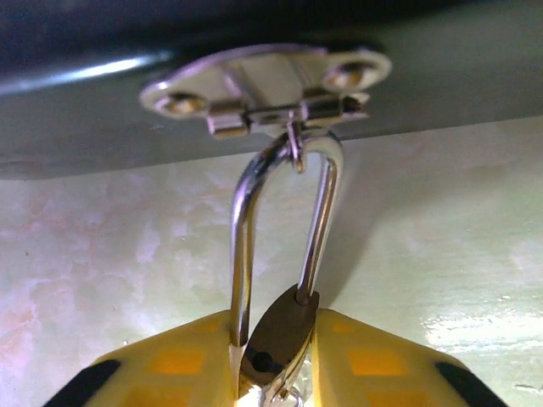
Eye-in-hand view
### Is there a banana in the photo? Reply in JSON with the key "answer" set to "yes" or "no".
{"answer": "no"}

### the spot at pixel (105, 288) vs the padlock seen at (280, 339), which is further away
When the spot at pixel (105, 288) and the padlock seen at (280, 339) are compared by camera distance, the farther is the spot at pixel (105, 288).

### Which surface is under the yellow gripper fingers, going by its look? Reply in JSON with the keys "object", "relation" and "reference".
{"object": "pale, glossy, marbled surface", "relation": "under", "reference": "yellow gripper fingers"}

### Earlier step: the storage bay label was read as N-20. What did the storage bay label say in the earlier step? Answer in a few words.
N-20

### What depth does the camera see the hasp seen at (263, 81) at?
From the lens, the hasp seen at (263, 81) is about 1.9 in away.

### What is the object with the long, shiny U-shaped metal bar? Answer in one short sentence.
It is a padlock.

